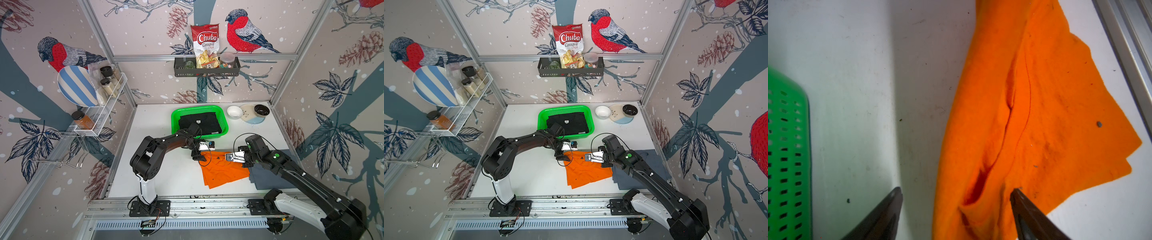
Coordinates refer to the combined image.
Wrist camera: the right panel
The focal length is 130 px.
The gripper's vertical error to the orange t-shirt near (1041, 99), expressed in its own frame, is four centimetres up.
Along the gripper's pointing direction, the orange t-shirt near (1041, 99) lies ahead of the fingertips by six centimetres.
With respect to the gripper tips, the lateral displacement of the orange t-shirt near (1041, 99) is eight centimetres to the right.
